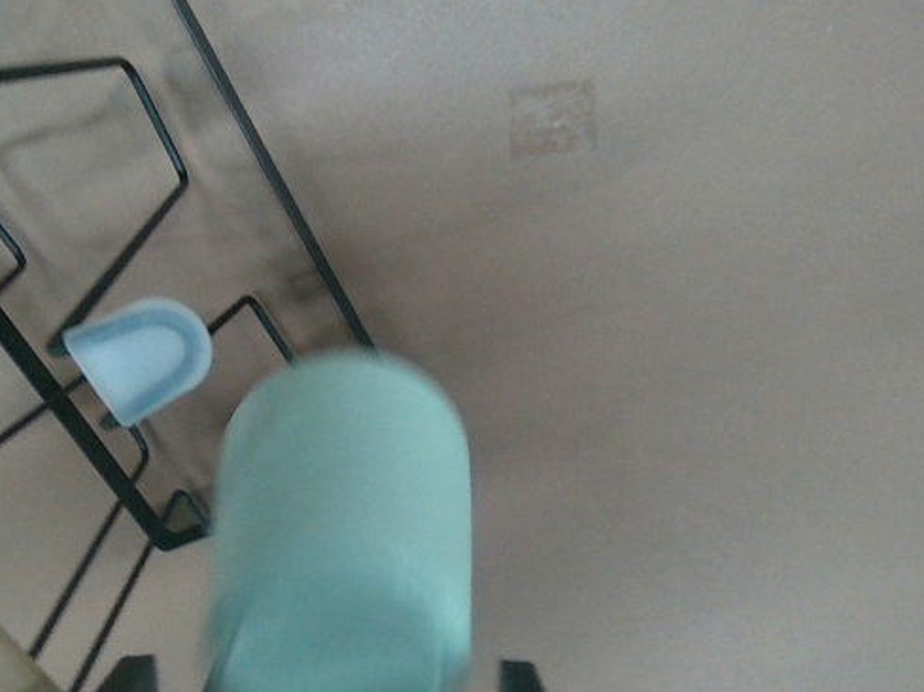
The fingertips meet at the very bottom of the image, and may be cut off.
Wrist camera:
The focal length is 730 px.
Operator: What left/right and up/down correction puts the blurred mint cup at pixel x=344, y=536 dead ahead of the jaws? Report lengths in metres. Use signs: + is right and down.
Robot: [+0.003, -0.034]
Operator: Find the distance between the blurred mint cup at pixel x=344, y=536 and the camera. Report lengths in metres.
Robot: 0.164
